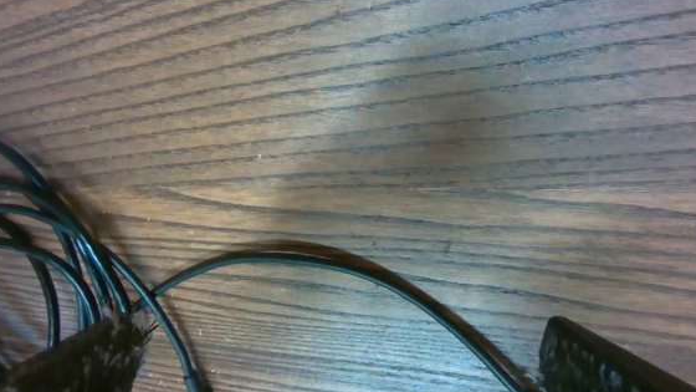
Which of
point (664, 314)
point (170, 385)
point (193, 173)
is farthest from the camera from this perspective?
point (170, 385)

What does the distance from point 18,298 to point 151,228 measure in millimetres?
97

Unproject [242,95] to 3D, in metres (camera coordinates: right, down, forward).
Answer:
(-0.041, -0.039, 0.155)

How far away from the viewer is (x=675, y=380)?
67 millimetres

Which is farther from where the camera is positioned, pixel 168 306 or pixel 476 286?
pixel 168 306

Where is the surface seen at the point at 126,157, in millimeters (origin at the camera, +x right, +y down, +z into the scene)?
(-96, -17, 174)

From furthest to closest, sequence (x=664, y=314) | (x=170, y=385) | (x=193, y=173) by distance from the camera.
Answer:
(x=170, y=385)
(x=193, y=173)
(x=664, y=314)

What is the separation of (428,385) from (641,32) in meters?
0.14

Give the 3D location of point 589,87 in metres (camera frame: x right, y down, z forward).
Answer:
(0.077, -0.035, 0.127)

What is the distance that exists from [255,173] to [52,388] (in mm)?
104

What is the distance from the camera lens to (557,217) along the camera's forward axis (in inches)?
5.43

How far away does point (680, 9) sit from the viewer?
117 mm

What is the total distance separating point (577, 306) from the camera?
0.14m

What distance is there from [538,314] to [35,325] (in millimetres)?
242

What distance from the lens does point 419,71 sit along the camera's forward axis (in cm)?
13.8

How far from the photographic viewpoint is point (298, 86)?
0.15 metres

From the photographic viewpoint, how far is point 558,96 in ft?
0.43

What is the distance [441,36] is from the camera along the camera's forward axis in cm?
13.4

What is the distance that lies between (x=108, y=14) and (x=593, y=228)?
20.1cm

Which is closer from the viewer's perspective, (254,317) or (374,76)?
(374,76)

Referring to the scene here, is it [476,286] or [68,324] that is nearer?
[476,286]

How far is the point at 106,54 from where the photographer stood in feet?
0.54

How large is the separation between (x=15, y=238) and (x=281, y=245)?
0.14 meters
